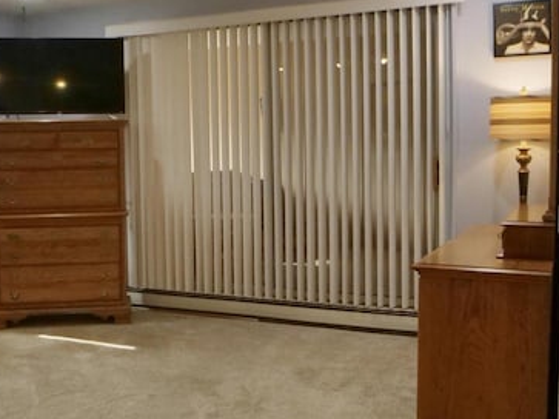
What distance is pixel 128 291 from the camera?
554cm

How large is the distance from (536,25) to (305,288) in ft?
7.24

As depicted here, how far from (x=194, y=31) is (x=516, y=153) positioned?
2358 millimetres

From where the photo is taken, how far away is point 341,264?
4.88 meters

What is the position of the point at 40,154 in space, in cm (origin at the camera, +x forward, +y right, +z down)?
(481, -164, -37)

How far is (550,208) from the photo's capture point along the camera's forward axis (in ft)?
9.05

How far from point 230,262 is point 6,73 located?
2104 millimetres

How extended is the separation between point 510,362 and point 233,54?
126 inches

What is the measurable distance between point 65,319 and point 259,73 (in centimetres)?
222

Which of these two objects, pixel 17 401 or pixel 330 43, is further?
pixel 330 43

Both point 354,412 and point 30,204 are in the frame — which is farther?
point 30,204

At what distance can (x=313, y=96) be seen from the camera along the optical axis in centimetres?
486

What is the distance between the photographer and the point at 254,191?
5071 mm

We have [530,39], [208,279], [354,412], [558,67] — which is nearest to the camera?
[558,67]

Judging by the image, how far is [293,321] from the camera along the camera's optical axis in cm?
498

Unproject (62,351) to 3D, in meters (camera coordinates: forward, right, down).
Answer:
(4.22, -1.29, 0.85)

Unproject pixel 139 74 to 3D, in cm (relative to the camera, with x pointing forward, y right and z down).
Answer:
(538, -106, -102)

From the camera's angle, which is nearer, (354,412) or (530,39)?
(354,412)

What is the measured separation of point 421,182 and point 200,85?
1.73m

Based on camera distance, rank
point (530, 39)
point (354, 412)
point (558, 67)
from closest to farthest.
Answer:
point (558, 67) < point (354, 412) < point (530, 39)

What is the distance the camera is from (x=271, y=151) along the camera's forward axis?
16.4 feet

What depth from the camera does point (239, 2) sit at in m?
5.06

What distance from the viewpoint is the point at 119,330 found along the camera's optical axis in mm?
4749
